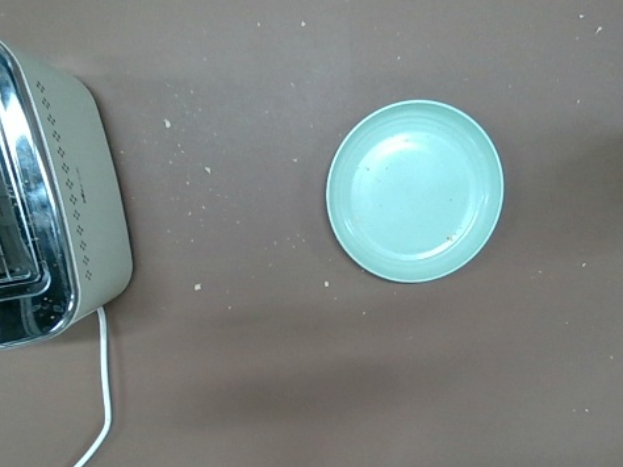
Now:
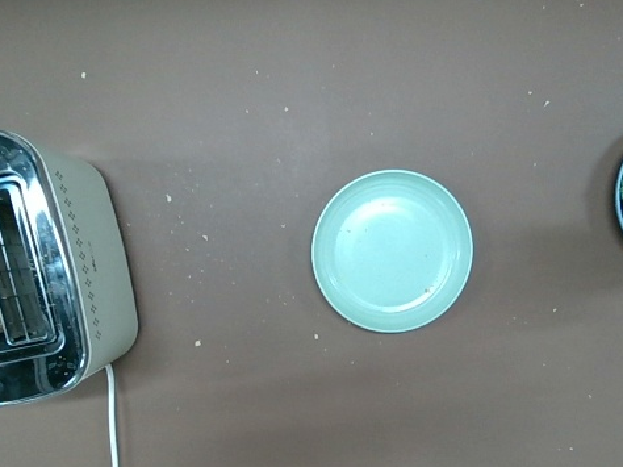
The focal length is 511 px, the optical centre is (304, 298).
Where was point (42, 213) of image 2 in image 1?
[21, 132]
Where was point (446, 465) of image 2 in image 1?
[456, 420]
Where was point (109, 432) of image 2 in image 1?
[101, 378]
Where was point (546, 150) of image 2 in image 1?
[592, 85]
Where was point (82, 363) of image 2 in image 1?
[70, 306]
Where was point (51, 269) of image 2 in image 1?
[33, 197]
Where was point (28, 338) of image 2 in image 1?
[9, 276]
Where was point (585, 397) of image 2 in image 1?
[606, 358]
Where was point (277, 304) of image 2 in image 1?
[286, 247]
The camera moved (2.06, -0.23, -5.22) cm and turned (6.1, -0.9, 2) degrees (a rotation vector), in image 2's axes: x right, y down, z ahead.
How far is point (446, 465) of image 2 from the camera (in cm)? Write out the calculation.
In image 1: (456, 420)
Lens distortion: small
Corrected for the turn = (456, 420) rotated by (-6.1, 0.9, -2) degrees = (475, 474)
Shift in x = 475 − 446 = 29 px
Pixels from centre = 475 − 304 = 171 px
Depth = (focal length × move right − pixels from centre × move ahead) ÷ shift = (511 × 2.06 − 171 × (-5.22)) ÷ 29 = (1052.66 − (-892.62)) ÷ 29 = 1945.28 ÷ 29 = 67.1 cm
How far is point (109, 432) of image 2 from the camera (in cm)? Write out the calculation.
In image 1: (101, 378)
Lens distortion: small
Corrected for the turn = (101, 378) rotated by (-6.1, 0.9, -2) degrees = (110, 441)
Shift in y = 441 − 432 = 9 px, too small to triangulate
Depth by eye ≈ 65.5 cm
